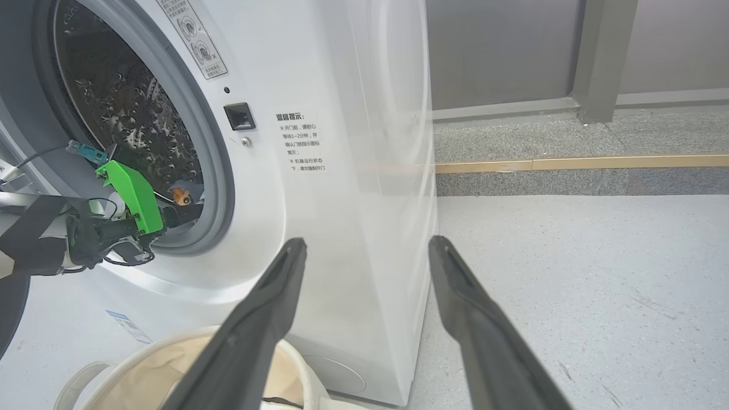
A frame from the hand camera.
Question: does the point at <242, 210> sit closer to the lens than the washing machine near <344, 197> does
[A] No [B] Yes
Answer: [A] No

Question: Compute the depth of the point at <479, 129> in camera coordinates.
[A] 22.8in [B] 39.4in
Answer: [B] 39.4in

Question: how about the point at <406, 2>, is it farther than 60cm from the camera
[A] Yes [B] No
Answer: [B] No

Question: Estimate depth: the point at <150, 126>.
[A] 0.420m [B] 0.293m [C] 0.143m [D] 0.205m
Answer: [A] 0.420m

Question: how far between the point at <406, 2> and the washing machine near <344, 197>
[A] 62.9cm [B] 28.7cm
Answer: [B] 28.7cm

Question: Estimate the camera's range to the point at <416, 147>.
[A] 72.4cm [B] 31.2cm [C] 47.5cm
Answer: [C] 47.5cm

